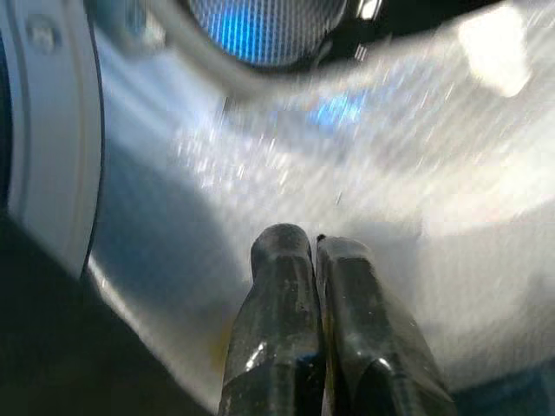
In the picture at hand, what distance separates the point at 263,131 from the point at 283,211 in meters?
0.044

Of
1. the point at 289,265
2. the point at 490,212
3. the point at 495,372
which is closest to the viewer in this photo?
the point at 289,265

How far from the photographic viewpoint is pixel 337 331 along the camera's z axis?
2.37 inches

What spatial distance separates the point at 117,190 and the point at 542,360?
1.083 feet

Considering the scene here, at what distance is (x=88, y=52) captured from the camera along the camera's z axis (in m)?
0.147

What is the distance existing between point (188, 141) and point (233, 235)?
5.6 cm

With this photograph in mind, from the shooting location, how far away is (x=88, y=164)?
153 mm

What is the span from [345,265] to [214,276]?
0.484 ft

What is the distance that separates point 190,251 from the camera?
197 mm

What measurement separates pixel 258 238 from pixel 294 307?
31 millimetres

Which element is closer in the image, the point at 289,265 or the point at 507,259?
the point at 289,265

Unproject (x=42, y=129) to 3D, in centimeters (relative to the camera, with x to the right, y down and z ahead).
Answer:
(-9.6, -3.2, 13.7)

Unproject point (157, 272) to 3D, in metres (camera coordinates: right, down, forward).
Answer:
(-0.073, 0.036, 0.202)

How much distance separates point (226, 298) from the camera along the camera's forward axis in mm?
214

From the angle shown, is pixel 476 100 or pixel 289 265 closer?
pixel 289 265

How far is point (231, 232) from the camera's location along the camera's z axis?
192 millimetres

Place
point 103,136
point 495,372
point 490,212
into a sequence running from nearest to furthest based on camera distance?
point 103,136 < point 490,212 < point 495,372

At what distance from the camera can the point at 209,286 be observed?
0.209 m

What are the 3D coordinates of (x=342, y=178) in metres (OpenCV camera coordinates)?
(0.032, -0.017, 0.184)

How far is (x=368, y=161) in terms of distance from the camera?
0.181 m

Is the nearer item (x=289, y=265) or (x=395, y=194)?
(x=289, y=265)

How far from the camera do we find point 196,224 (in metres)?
0.190

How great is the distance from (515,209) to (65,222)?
0.238 metres
